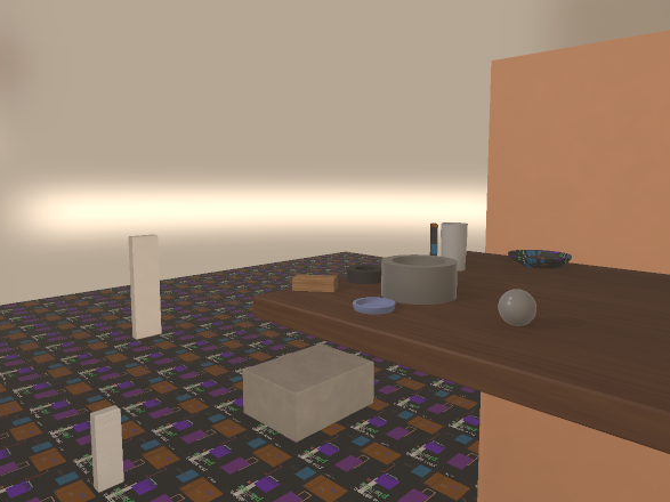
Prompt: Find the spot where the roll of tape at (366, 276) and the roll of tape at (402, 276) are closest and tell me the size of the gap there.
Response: 1.5 inches

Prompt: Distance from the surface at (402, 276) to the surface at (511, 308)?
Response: 6.0 inches

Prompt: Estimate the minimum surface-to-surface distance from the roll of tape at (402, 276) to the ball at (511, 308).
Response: 3.6 inches

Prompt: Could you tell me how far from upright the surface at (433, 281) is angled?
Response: 0°

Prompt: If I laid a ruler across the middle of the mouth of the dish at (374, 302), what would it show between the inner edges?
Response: 1.8 inches

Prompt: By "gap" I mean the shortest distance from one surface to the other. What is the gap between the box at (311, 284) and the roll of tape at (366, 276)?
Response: 1.7 inches

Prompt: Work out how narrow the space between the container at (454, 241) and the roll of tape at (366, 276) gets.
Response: 5.2 inches

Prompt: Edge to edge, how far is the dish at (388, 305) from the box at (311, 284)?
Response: 2.9 inches

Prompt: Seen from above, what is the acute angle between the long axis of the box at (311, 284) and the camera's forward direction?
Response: 79°

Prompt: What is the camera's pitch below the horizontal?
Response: 9°

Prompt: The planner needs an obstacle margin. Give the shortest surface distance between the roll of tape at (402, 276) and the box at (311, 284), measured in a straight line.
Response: 2.6 inches

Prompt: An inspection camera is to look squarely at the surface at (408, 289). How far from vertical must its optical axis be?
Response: 90°

